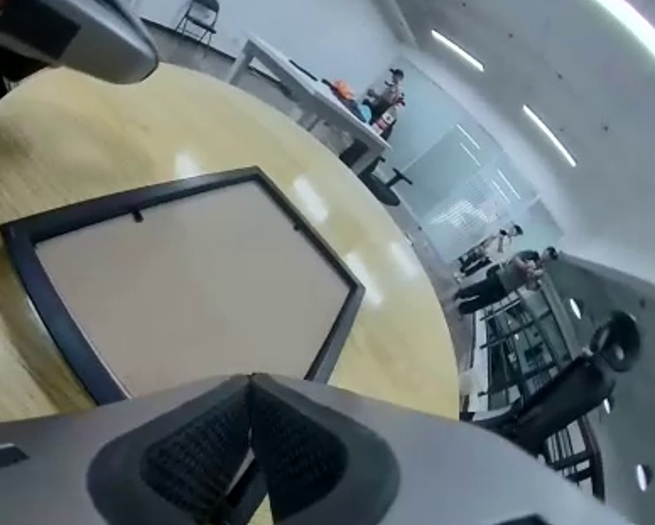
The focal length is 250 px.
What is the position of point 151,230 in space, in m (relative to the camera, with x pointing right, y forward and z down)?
(-0.096, 0.117, -0.017)

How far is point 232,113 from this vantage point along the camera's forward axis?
30.6 cm

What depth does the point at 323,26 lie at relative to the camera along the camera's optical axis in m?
3.744

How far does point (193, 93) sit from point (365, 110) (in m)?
1.332

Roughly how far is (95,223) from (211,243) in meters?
0.070

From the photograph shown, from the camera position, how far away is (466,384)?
7.857 ft

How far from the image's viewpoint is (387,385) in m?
0.219

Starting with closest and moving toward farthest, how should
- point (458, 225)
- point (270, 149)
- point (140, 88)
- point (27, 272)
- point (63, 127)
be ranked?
point (27, 272), point (63, 127), point (140, 88), point (270, 149), point (458, 225)

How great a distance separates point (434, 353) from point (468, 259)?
5703 mm

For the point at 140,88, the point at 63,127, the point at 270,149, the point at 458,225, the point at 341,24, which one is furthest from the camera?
the point at 458,225

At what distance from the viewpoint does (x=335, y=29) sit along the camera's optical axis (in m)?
3.907

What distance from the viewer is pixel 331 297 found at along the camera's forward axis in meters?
0.215

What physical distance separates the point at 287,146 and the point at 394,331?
30.2cm

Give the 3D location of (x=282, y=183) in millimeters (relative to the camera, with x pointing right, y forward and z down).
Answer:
(-49, 286, -92)

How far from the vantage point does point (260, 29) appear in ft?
10.599

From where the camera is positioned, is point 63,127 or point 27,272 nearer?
point 27,272

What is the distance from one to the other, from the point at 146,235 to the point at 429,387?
0.309m

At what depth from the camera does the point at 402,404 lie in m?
0.221

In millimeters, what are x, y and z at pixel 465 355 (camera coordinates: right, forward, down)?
(1808, 3223, 1176)

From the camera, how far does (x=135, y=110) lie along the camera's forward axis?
164mm

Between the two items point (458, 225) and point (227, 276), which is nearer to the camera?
point (227, 276)

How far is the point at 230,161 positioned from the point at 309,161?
196 mm

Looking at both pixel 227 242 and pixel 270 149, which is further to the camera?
pixel 270 149
